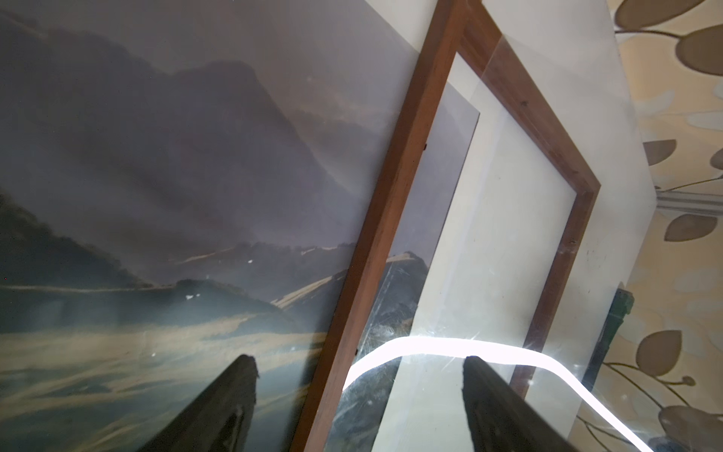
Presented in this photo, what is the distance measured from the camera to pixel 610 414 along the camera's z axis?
1.934ft

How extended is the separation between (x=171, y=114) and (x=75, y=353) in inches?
3.96

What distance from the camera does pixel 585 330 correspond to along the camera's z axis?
0.48 m

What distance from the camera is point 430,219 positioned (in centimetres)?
19.9

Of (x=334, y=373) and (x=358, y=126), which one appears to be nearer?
(x=358, y=126)

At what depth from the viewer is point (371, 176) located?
162 mm

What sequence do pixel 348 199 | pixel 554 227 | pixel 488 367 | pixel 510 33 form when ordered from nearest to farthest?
pixel 488 367 < pixel 348 199 < pixel 510 33 < pixel 554 227

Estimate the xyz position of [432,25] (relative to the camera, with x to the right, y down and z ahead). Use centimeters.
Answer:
(4.7, -12.2, 16.4)

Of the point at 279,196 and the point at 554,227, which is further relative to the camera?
the point at 554,227

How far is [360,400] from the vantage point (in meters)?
0.20

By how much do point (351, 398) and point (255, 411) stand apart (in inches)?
2.84

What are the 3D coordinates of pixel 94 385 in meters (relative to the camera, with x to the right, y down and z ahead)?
(-0.116, 0.065, 0.109)

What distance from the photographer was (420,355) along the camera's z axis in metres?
0.23

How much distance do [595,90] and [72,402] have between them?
511mm

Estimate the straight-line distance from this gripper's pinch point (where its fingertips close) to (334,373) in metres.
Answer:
0.09

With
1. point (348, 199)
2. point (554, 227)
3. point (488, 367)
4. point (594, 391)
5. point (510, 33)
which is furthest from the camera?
point (594, 391)

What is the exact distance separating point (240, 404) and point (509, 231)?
0.894 feet

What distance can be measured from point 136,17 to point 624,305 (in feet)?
2.69

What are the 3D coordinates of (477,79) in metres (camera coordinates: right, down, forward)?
(0.091, -0.107, 0.196)

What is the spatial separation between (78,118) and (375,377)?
21.8 centimetres

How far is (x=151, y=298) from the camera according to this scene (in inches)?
4.47

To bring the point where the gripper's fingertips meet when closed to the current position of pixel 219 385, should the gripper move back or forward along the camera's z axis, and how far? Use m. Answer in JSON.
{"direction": "back", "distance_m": 0.018}

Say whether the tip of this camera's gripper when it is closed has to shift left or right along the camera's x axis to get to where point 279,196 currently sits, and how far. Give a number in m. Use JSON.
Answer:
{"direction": "left", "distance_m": 0.043}

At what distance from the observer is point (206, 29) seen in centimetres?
10.5

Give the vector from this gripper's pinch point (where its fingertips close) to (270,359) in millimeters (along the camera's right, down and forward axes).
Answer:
(-53, 24, 56)

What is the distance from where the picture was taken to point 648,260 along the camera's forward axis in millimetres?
619

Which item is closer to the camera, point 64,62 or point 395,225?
point 64,62
